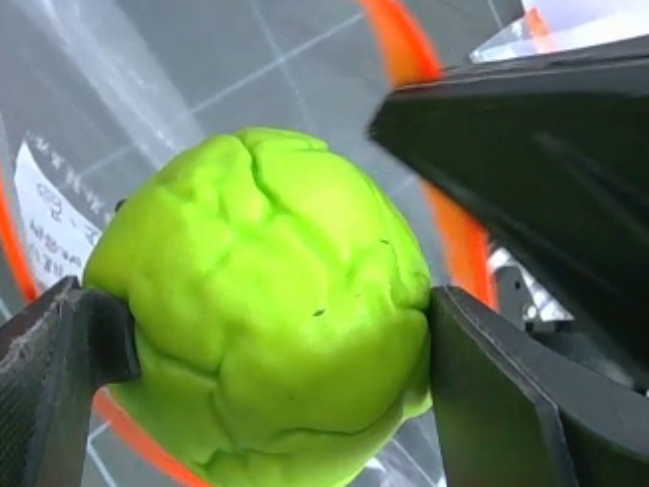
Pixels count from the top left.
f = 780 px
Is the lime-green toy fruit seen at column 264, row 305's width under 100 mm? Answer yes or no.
Yes

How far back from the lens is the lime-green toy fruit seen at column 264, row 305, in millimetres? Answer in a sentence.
The range from the camera to the lime-green toy fruit seen at column 264, row 305 is 125 mm.

